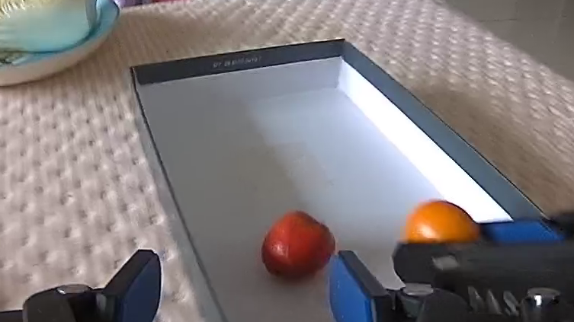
Operator: What's the actual width across the red fruit seen at x=300, y=246, in cm? Reply in plain English.
Robot: The width of the red fruit seen at x=300, y=246 is 3.5 cm.
Operator: I need to know which of the quilted cover seen at x=17, y=191 and the orange fruit seen at x=440, y=222 is farther from the camera. Reply in plain English.
Robot: When the quilted cover seen at x=17, y=191 and the orange fruit seen at x=440, y=222 are compared by camera distance, the farther is the quilted cover.
Operator: Let me check the distance from the red fruit seen at x=300, y=246 to the quilted cover seen at x=17, y=191. I need it in cm. Reply in plain English.
Robot: A straight line from the red fruit seen at x=300, y=246 to the quilted cover seen at x=17, y=191 would be 18.6 cm long.
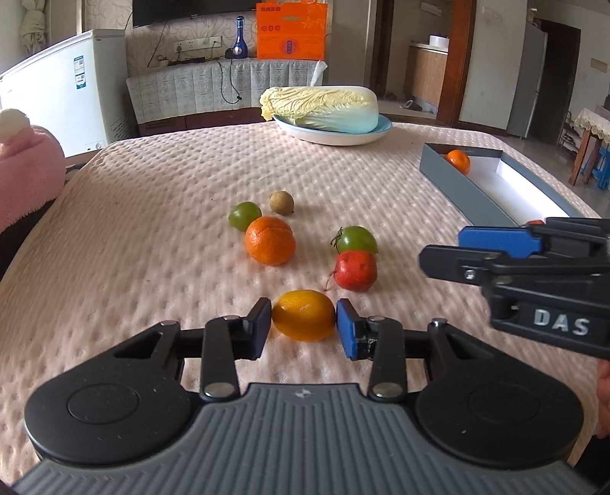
Operator: What's the actual width across the orange seen at x=270, y=241, in cm? Reply in plain English.
Robot: The width of the orange seen at x=270, y=241 is 3.9 cm.
Operator: Let me check the distance from the quilted pink cover seen at x=136, y=245 to the orange seen at x=270, y=241. I need it in cm. Reply in plain English.
Robot: A straight line from the quilted pink cover seen at x=136, y=245 to the orange seen at x=270, y=241 would be 13.1 cm long.
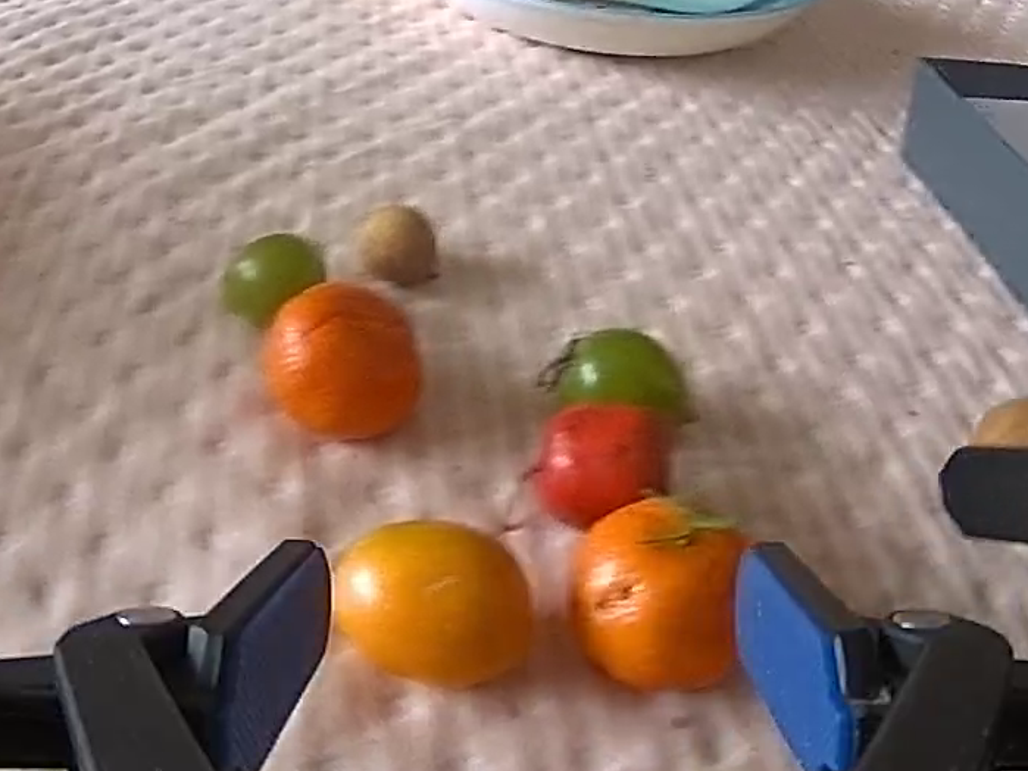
Operator: What's the actual width across the orange fruit seen at x=337, y=352, in cm? Reply in plain English.
Robot: The width of the orange fruit seen at x=337, y=352 is 3.8 cm.
Operator: Let me check the distance from the small green fruit seen at x=281, y=267 to the orange fruit seen at x=337, y=352. I need it in cm. Reply in plain English.
Robot: A straight line from the small green fruit seen at x=281, y=267 to the orange fruit seen at x=337, y=352 would be 4.9 cm long.
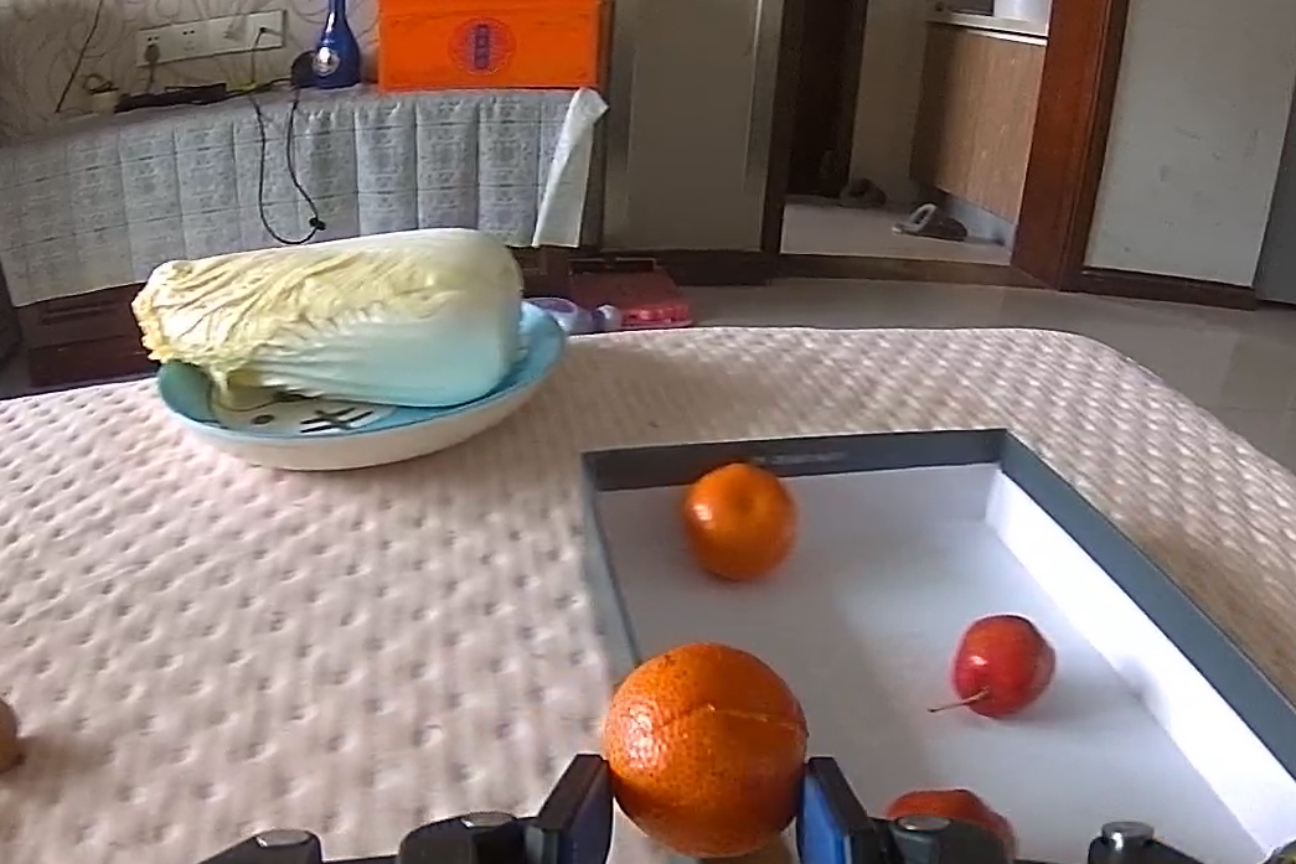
Operator: Let me check the distance from the cabbage seen at x=395, y=320 to the orange seen at x=705, y=728. I need it in cm. Reply in plain English.
Robot: A straight line from the cabbage seen at x=395, y=320 to the orange seen at x=705, y=728 would be 30.2 cm long.
